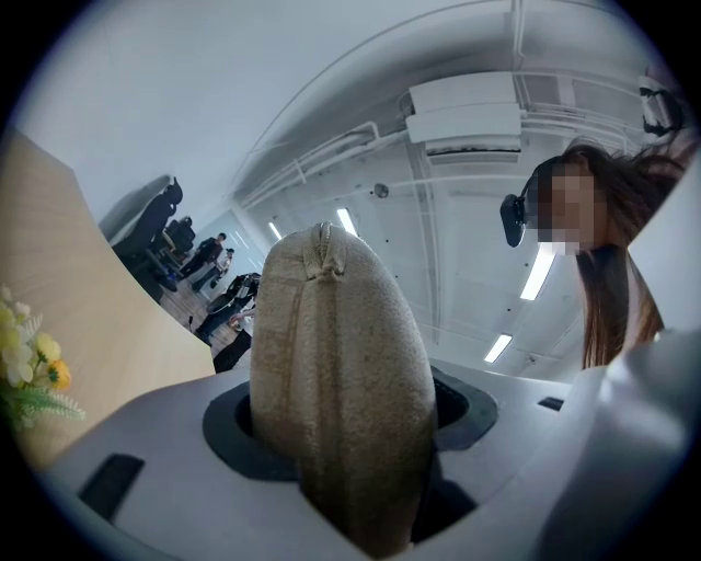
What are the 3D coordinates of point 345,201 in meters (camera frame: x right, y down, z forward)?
(-0.152, -1.608, 3.230)

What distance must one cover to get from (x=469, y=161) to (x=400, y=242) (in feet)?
6.587

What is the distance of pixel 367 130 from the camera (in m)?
1.428

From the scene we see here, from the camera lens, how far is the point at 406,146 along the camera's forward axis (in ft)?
5.545

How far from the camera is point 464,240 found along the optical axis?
7.208ft

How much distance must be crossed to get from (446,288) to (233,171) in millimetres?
4116

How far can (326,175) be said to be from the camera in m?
3.027

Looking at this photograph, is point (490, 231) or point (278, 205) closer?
point (490, 231)

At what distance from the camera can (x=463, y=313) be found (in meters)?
3.116

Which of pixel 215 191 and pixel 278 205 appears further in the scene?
pixel 278 205

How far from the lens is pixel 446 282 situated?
2.922 metres

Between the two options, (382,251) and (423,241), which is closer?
(423,241)

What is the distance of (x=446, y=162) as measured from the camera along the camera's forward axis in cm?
128.3

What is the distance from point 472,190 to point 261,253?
5513 millimetres

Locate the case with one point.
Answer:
(335,373)

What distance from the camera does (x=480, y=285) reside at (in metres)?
2.468

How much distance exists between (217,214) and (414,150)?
15.569 feet

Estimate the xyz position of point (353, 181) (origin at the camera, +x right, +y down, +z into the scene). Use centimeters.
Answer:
(0.5, -177.9, 276.3)
